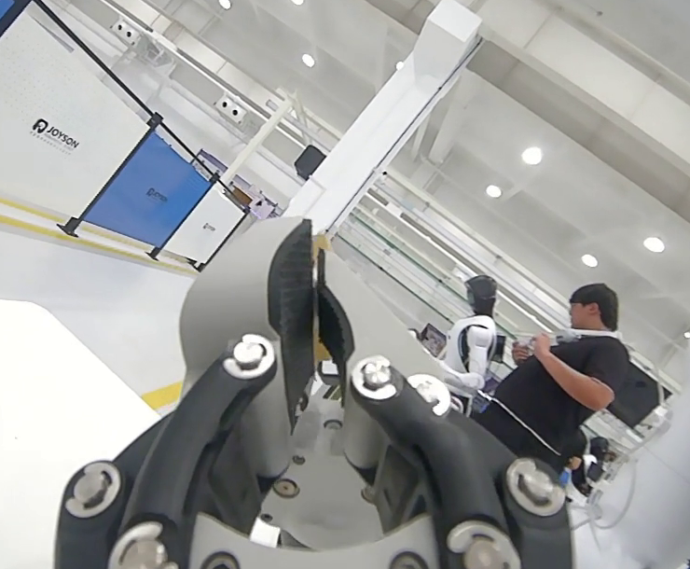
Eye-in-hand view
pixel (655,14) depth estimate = 16.5 feet
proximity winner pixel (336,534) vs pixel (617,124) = pixel (336,534)
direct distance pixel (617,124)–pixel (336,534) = 22.3 feet
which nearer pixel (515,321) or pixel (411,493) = pixel (411,493)
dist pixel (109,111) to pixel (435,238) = 18.1 feet
